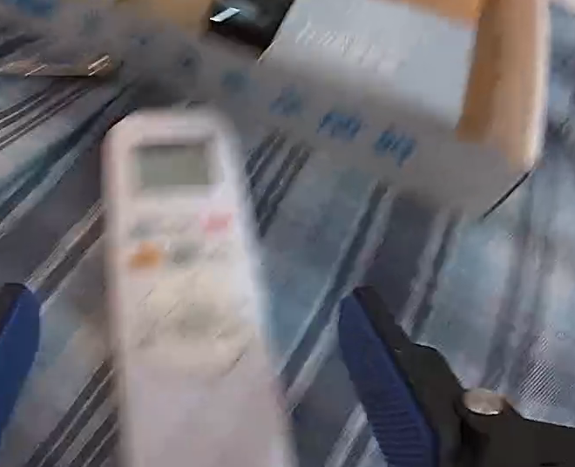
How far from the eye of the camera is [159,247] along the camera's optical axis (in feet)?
0.401

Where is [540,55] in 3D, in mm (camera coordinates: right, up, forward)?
(100, 63, 181)

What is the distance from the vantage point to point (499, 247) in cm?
19.2

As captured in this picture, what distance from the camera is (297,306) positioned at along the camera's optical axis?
0.165 metres

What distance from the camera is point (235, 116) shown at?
7.49 inches

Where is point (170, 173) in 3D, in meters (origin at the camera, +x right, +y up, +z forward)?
(-0.029, 0.015, 0.131)

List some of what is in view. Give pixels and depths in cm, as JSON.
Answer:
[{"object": "box", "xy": [503, 24], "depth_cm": 23.3}, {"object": "remote", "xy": [186, 338], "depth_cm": 11.3}]

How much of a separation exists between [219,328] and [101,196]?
0.077 metres

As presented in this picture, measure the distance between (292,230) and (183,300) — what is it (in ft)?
0.221

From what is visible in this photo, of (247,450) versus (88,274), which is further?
(88,274)

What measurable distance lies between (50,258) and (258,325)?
0.255 ft

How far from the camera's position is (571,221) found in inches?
8.09

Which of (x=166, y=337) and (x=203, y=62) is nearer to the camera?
(x=166, y=337)

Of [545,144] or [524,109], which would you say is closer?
[524,109]

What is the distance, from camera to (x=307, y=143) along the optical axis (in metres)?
0.188

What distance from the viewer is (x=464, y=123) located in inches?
8.35

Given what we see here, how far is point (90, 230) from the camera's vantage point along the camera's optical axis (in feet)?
0.530
